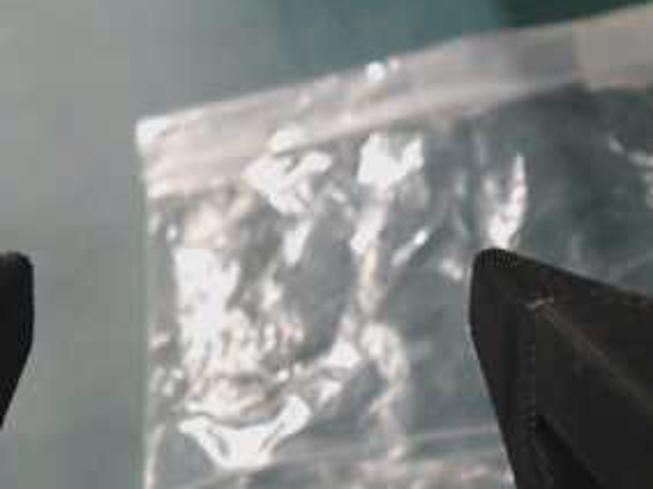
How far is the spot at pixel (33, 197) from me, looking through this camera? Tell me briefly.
Estimated at 59.0 cm.

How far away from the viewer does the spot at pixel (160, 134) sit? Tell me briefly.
59.6 cm or so.

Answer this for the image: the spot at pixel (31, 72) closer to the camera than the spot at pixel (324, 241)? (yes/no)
No

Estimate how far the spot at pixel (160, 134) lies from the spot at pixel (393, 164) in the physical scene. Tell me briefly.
About 10.2 cm.

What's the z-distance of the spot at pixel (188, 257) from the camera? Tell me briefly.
The camera is 54.4 cm from the spot at pixel (188, 257).

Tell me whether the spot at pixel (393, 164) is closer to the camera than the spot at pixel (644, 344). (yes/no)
No

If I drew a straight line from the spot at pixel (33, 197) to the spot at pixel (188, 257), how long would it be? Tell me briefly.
8.4 cm

